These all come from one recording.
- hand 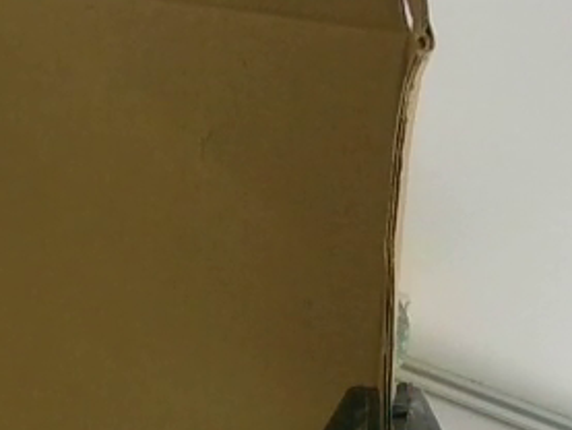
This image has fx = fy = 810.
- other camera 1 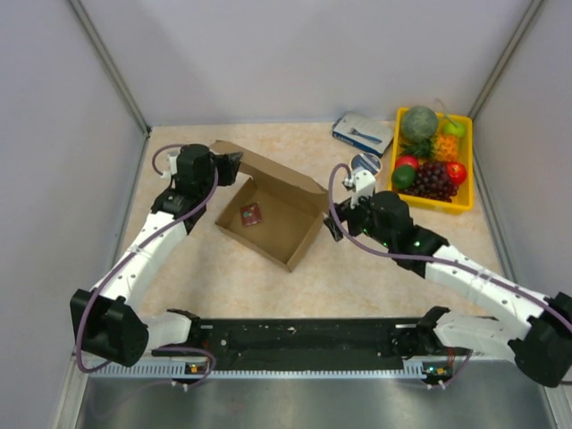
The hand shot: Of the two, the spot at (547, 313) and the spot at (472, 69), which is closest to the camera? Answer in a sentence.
The spot at (472, 69) is the nearer one.
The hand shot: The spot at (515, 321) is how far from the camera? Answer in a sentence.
It's 79.6 cm away.
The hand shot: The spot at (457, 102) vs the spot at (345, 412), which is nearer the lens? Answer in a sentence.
The spot at (345, 412) is nearer the lens.
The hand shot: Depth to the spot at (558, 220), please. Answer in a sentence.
It's about 65.1 cm away.
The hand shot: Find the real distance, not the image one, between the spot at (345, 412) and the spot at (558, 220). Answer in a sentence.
It comes to 56.9 cm.
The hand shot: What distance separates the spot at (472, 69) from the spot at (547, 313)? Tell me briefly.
About 29.0 cm.
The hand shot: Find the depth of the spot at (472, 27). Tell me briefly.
Around 55.6 cm.
